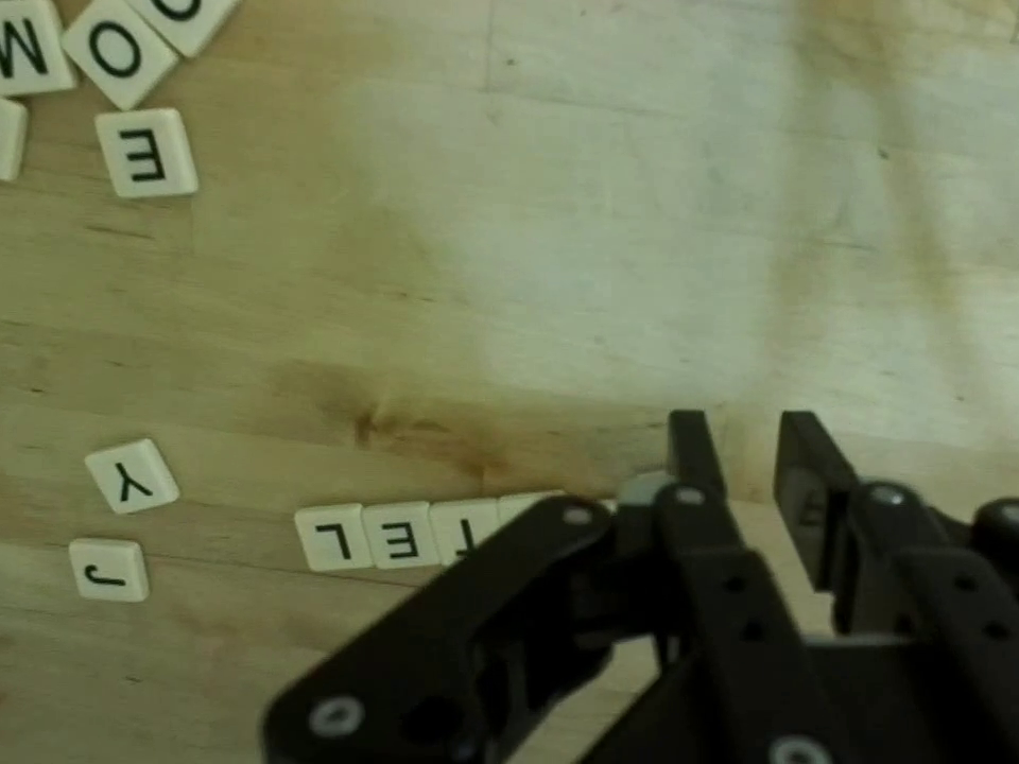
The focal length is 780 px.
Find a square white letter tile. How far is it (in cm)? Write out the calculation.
Position in the image: (332, 534)
Edge pixels: (301, 541), (365, 534)
Span in pixels = √((365 − 301)² + (541 − 534)²) = 64 px
Real span ≈ 1.9 cm
Depth = focal length × real span / span in pixels = 780 × 1.9 / 64 = 23.2 cm
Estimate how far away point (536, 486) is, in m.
0.21
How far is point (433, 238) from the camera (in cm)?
18.5
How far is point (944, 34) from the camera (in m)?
0.16
